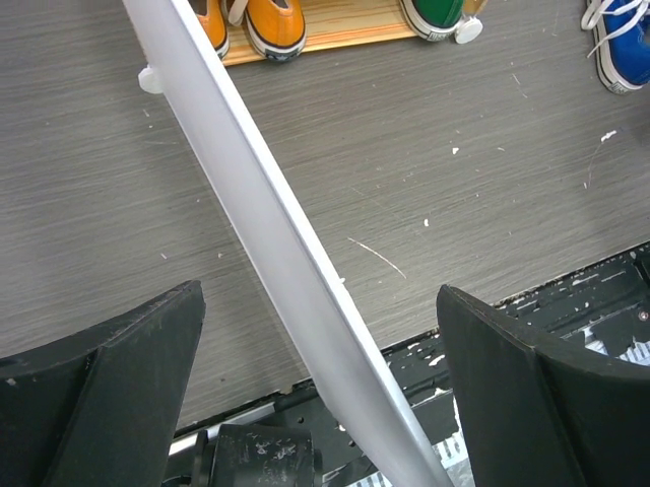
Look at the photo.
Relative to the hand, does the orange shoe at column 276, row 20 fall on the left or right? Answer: Left, that's it.
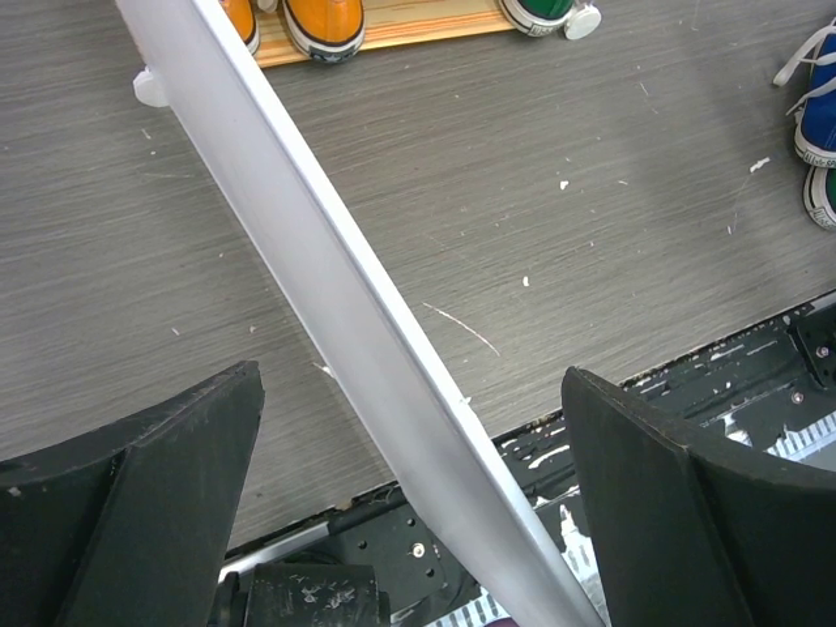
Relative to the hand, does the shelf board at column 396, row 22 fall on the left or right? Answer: Left, that's it.
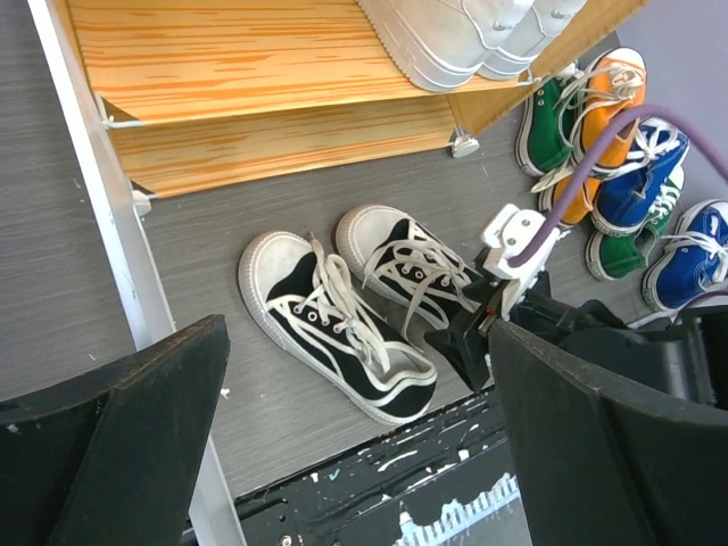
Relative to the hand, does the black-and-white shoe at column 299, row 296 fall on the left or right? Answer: Left, that's it.
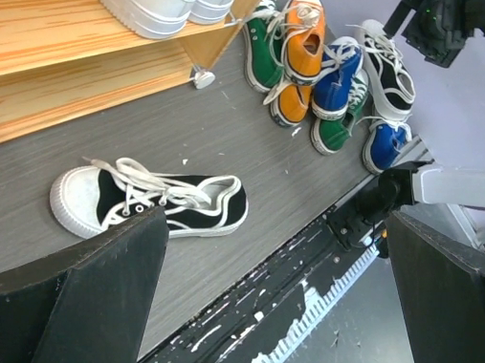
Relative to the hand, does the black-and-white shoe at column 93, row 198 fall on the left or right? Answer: Left, that's it.
